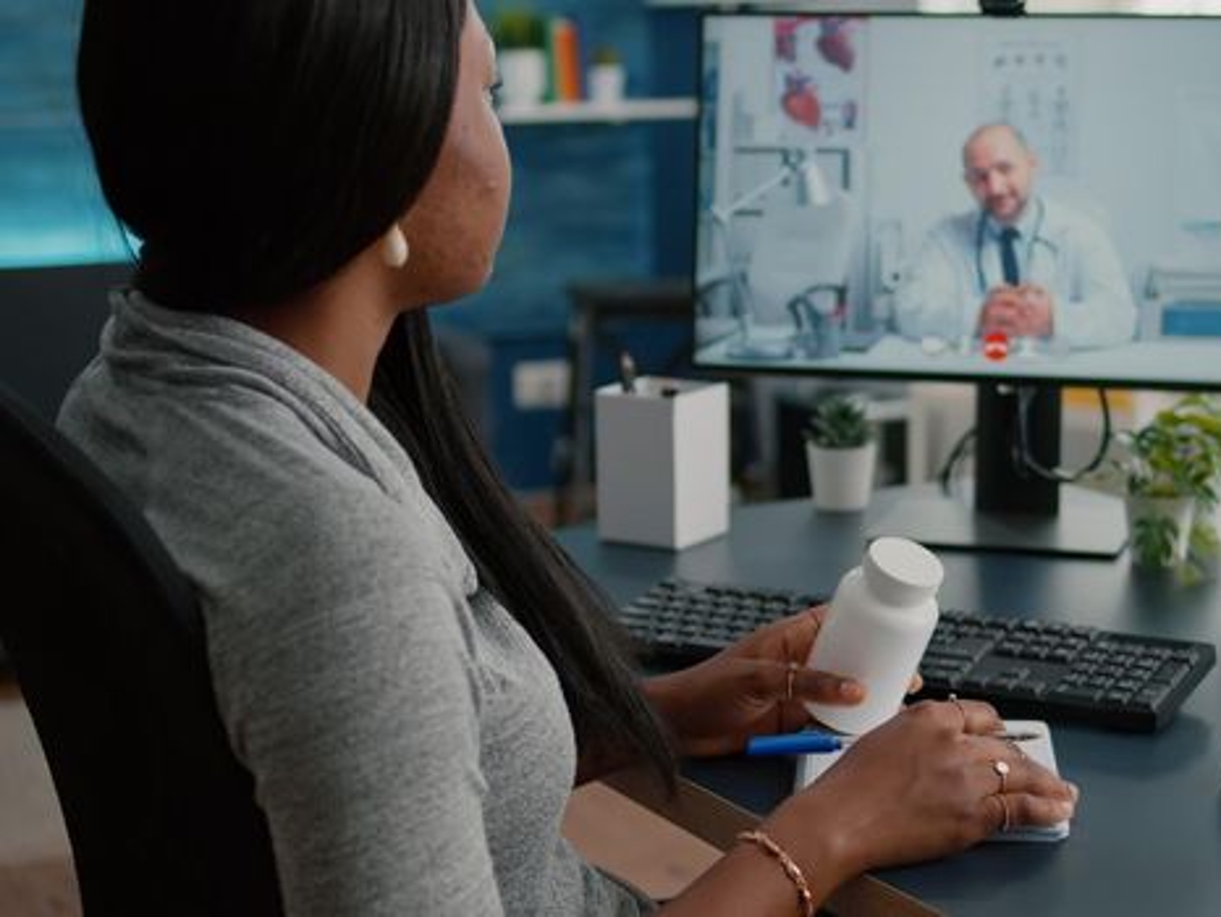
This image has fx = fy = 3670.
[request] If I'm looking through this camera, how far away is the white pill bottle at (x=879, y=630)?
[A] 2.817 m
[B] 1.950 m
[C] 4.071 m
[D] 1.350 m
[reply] B
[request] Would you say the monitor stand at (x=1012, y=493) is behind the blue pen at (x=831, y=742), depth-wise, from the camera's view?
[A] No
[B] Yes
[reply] B
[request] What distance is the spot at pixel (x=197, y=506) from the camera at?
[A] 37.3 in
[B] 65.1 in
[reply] B
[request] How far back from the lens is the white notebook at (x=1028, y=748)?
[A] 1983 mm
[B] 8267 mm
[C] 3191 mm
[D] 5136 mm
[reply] A
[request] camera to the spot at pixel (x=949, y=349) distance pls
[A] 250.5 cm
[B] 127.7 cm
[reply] A
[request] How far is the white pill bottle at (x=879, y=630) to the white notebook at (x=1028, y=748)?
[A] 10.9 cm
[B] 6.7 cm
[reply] A
